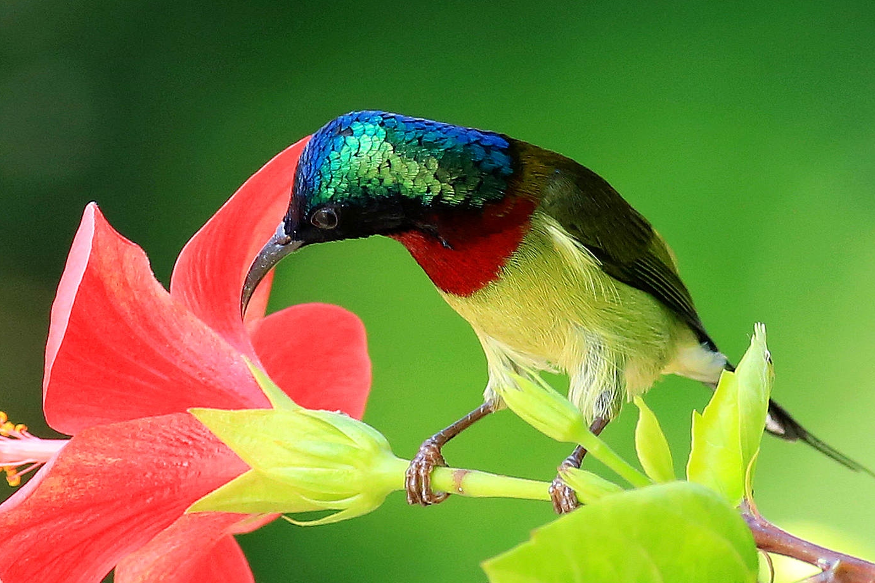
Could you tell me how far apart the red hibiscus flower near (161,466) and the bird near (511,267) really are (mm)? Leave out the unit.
86
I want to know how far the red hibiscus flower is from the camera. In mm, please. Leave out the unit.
225
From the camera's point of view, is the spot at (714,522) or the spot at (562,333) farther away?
spot at (562,333)
